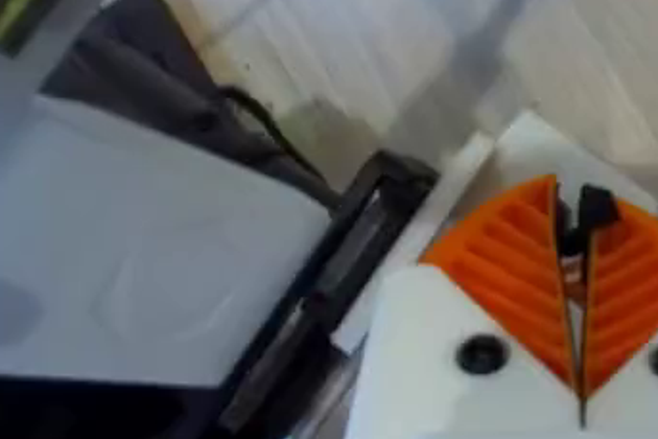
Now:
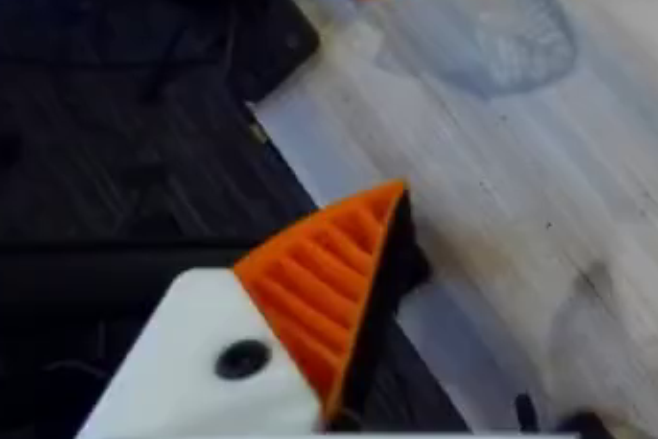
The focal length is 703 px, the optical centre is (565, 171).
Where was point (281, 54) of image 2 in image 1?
hidden
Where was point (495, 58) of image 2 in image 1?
hidden
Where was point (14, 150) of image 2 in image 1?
out of view
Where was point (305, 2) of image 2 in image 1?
hidden
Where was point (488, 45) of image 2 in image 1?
hidden
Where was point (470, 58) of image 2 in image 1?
hidden
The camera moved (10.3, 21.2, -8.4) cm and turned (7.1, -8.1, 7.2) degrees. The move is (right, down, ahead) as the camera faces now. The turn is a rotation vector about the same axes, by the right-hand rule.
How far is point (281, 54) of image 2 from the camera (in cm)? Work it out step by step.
Same point in image 1: hidden, so can't triangulate
Estimated depth ≈ 48.0 cm
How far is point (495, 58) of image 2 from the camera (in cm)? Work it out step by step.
Same point in image 1: hidden, so can't triangulate
Estimated depth ≈ 45.5 cm
